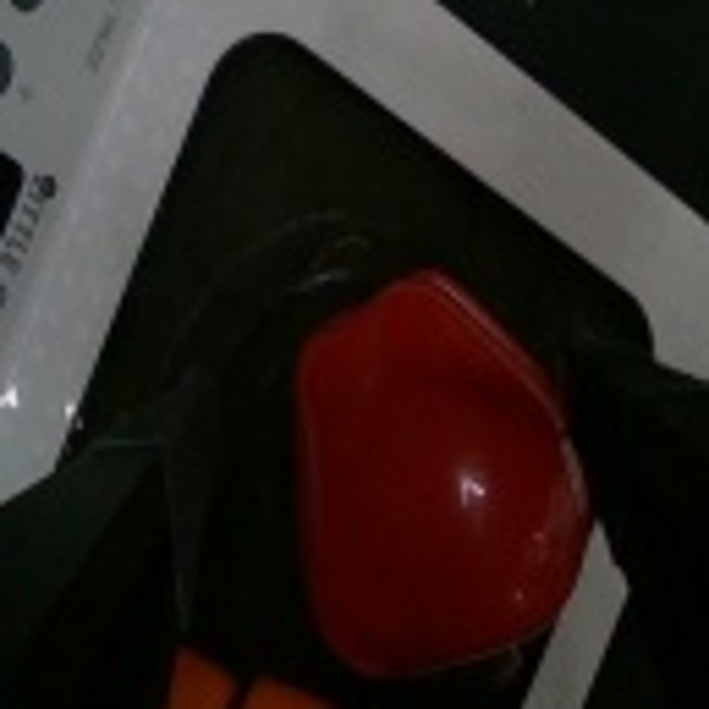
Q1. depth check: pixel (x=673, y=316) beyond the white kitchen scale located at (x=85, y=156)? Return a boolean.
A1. true

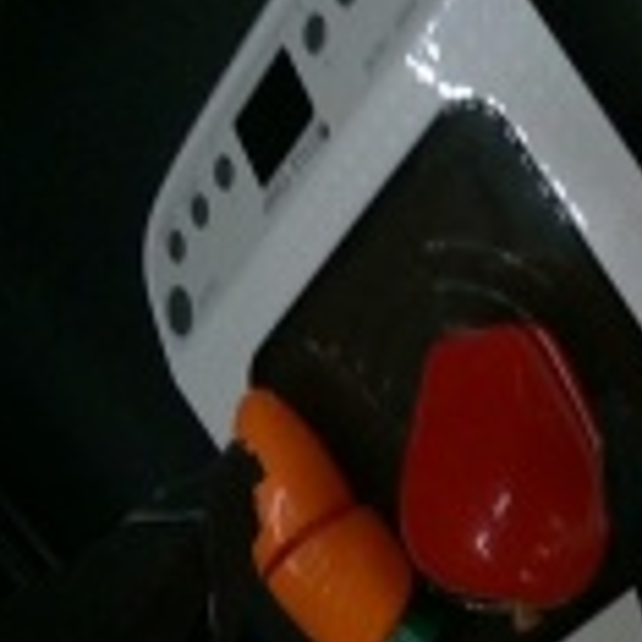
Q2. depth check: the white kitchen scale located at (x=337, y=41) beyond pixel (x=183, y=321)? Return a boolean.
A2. false

